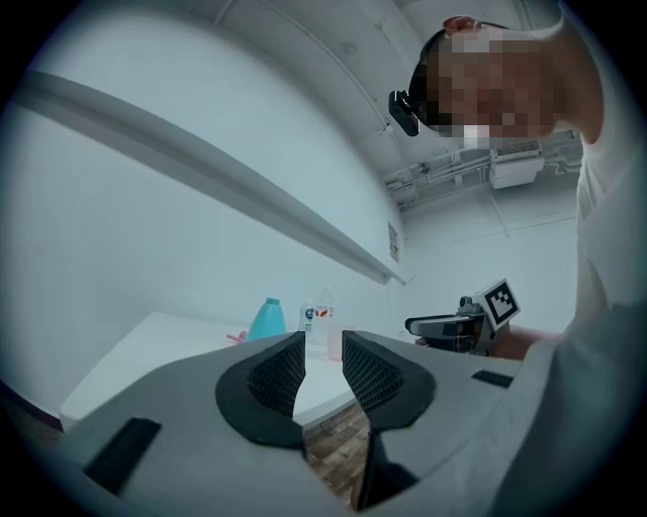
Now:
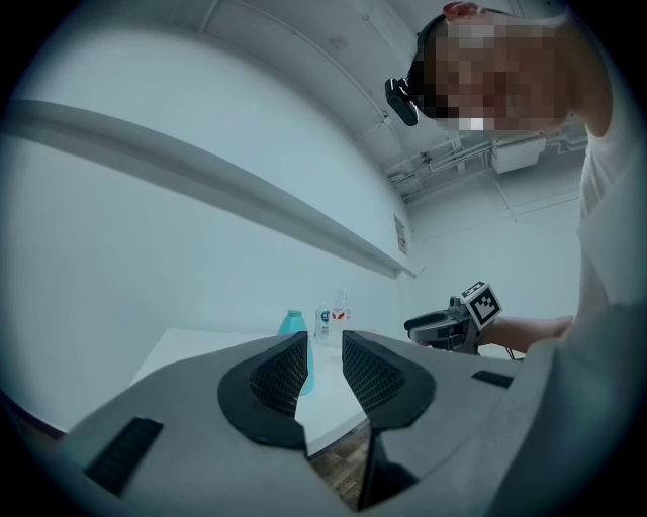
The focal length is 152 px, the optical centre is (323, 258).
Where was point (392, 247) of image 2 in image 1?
[384, 254]
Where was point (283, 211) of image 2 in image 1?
[278, 208]
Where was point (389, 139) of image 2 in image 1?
[390, 147]
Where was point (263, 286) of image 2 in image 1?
[251, 280]
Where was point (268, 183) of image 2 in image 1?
[265, 179]
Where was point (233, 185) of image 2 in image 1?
[230, 178]
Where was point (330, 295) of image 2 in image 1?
[316, 293]
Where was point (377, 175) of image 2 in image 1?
[375, 181]
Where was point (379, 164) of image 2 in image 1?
[378, 170]
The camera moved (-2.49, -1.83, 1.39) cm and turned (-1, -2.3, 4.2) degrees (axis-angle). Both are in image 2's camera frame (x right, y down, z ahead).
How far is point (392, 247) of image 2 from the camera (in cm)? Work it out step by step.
Match in image 1: (384, 254)
Lens distortion: small
Without the rotation = (384, 254) rotated by (1, 2.3, -4.2) degrees = (391, 246)
Disparity in x = 391 - 392 = -1 px, too small to triangulate
Depth: about 169.6 cm
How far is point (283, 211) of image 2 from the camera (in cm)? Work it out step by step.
Match in image 1: (278, 208)
Lens distortion: small
Without the rotation = (278, 208) rotated by (1, 2.3, -4.2) degrees = (281, 209)
Disparity in x = 281 - 283 = -2 px, too small to triangulate
Depth: about 92.8 cm
